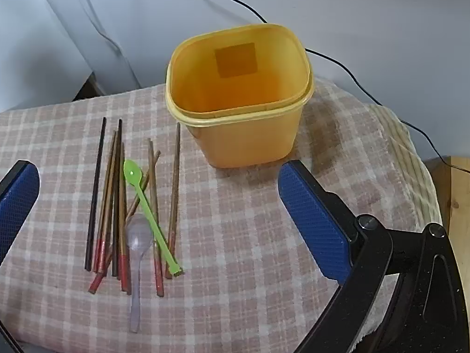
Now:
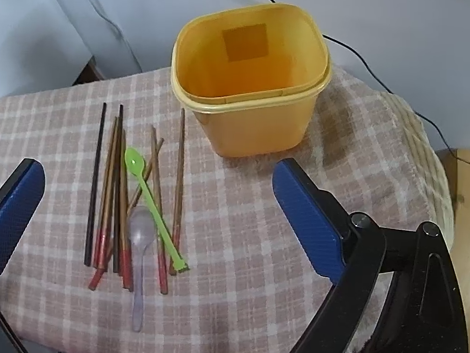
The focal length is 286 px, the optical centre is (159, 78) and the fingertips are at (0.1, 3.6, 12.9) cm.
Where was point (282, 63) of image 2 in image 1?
[269, 79]
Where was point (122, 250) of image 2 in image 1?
[120, 256]
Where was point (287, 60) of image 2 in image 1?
[273, 76]
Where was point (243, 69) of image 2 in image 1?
[233, 85]
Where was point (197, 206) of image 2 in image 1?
[191, 214]
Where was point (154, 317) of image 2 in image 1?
[151, 319]
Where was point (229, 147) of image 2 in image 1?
[221, 158]
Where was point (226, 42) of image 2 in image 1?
[217, 60]
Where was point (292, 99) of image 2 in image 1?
[277, 112]
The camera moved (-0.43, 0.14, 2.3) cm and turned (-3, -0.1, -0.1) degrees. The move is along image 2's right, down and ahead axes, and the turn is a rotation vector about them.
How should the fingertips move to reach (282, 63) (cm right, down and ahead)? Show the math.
Match in image 1: (269, 79)
Lens distortion: too large to triangulate
Depth by eye ≈ 31.3 cm
Right of the camera ≈ 14.4 cm
Down from the camera ≈ -1.8 cm
Offset = (right, down, depth) − fingertips = (14.4, -1.8, 31.3) − (0.1, 3.6, 12.9) = (14.3, -5.4, 18.4) cm
Would the fingertips close on that exact spot? no
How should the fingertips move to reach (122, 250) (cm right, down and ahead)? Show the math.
Match in image 1: (120, 256)
Lens distortion: too large to triangulate
Depth by eye ≈ 27.7 cm
Right of the camera ≈ -4.2 cm
Down from the camera ≈ 19.3 cm
Offset = (right, down, depth) − fingertips = (-4.2, 19.3, 27.7) − (0.1, 3.6, 12.9) = (-4.3, 15.7, 14.8) cm
Would the fingertips close on that exact spot? no
